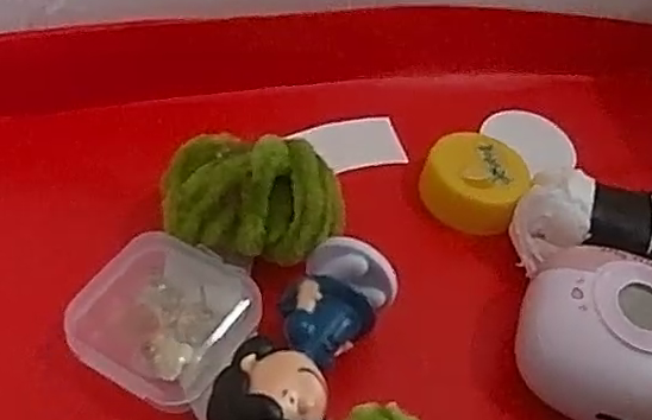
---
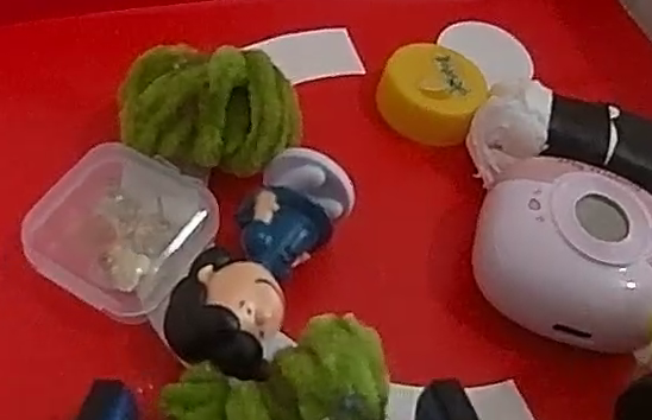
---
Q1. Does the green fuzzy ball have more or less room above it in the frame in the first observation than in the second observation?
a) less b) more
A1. b

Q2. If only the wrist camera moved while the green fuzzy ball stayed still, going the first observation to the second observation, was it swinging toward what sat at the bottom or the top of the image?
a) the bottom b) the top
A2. a

